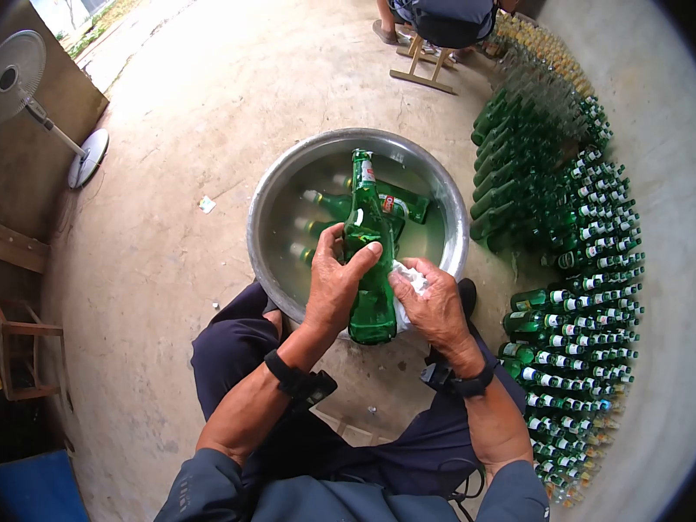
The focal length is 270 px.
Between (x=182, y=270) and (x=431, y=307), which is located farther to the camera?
(x=182, y=270)

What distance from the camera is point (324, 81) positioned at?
3.242 feet

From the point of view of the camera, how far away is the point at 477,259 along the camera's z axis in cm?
84.9

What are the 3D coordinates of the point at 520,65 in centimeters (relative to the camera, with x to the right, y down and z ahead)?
(83.1, -93.0, 81.0)

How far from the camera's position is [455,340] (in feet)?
0.93

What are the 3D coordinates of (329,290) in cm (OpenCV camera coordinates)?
(-2.0, 3.4, 30.0)

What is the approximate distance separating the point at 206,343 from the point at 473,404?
0.37 m

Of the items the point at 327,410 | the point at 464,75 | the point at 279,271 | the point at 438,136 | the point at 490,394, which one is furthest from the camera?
the point at 464,75

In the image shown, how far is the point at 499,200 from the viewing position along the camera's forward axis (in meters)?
0.72

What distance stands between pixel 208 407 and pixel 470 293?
77.4 cm

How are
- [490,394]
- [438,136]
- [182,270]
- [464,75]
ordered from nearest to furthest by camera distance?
[490,394]
[182,270]
[438,136]
[464,75]

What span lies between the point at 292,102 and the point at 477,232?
88.0cm

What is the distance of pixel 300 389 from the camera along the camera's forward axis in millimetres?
313

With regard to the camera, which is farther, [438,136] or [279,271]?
[438,136]

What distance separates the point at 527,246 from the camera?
33.90 inches

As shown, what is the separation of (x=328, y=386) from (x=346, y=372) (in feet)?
1.48

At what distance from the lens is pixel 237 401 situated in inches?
10.87

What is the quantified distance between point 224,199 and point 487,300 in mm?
980

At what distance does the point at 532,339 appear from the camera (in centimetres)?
67.5

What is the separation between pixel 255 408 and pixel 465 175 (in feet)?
3.23

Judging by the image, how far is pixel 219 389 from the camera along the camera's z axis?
0.31m

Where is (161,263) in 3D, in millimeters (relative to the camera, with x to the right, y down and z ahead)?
(-673, 8, 798)
